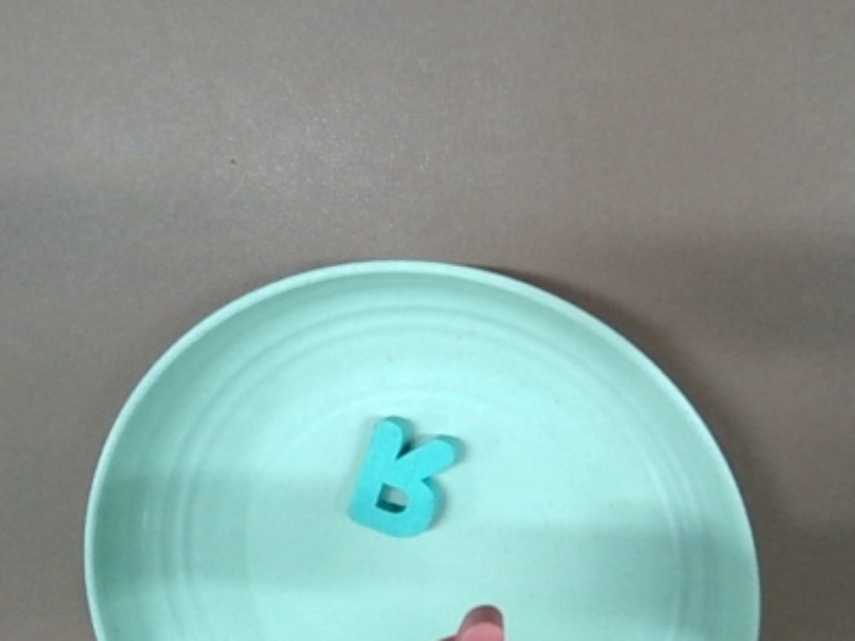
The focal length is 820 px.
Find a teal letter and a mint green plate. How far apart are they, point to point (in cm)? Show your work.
Teal letter: pixel (396, 496), depth ≈ 25.2 cm
Mint green plate: pixel (595, 521), depth ≈ 24.8 cm
Difference across the image ≈ 6.1 cm
Depth difference = 25.2 − 24.8 = 0.4 cm
Distance = √(difference across the image² + depth difference²) = √(6.1² + 0.4²) = 6.1 cm
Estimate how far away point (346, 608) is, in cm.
26.3
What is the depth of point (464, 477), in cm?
24.9
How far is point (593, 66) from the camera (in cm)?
22.4
